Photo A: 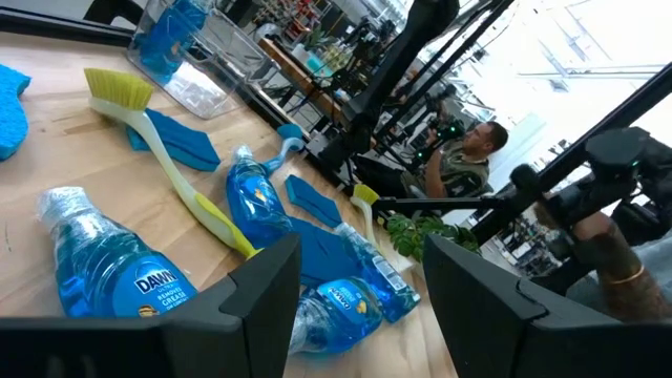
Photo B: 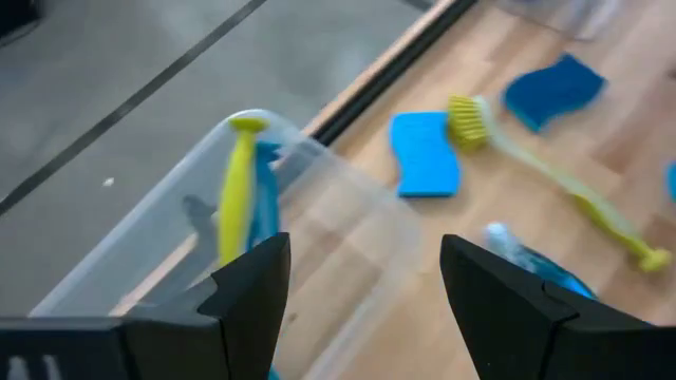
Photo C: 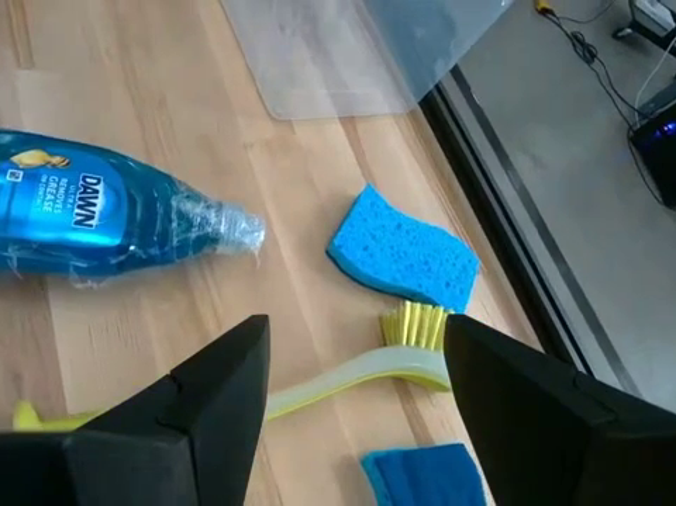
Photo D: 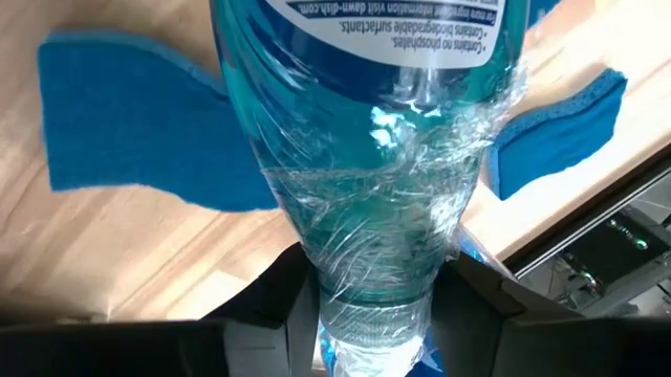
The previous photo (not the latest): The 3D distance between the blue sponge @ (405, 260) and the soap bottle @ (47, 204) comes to 0.22m.
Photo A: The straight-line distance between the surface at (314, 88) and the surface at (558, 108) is 3.41m.
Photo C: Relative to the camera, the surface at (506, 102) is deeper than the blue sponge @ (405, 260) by 1.90m.
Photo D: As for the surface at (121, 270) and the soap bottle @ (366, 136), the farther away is the surface at (121, 270).
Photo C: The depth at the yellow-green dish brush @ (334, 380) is 0.26m.
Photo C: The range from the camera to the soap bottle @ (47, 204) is 0.21m.
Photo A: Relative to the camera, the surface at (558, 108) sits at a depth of 3.95m.
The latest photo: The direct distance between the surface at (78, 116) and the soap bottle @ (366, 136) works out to 0.12m.
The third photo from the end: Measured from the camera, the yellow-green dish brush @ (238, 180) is 0.25m away.
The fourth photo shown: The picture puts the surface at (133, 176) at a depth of 0.14m.
